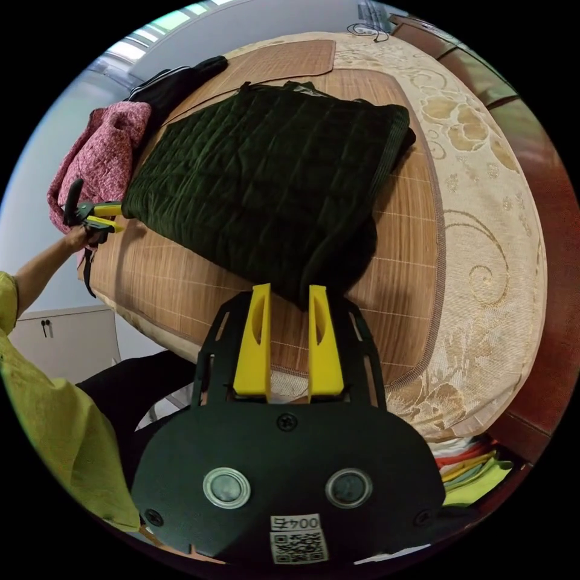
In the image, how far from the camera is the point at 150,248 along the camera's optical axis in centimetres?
33.0

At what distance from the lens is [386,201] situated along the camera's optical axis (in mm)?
200

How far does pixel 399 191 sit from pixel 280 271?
0.704ft

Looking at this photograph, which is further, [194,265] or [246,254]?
[194,265]

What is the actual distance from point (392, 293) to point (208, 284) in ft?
0.95

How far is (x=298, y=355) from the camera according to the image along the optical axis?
0.789ft

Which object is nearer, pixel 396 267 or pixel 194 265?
pixel 396 267

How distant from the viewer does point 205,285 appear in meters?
0.28

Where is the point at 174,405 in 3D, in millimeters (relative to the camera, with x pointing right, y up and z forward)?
(-850, -788, 884)

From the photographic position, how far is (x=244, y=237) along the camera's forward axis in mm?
221

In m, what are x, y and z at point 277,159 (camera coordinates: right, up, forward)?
(-0.023, 0.207, 0.208)

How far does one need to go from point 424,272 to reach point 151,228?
0.51m

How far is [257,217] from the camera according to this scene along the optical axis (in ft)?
0.71

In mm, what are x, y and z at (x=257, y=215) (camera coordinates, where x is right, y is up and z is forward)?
(-49, 111, 215)

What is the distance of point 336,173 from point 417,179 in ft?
0.45

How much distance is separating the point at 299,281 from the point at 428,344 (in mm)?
203

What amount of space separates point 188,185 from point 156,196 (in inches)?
4.95

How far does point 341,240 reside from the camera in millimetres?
196

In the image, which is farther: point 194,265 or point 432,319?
point 194,265

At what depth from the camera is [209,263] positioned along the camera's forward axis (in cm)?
27.5

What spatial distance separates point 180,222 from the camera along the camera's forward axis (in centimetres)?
25.1
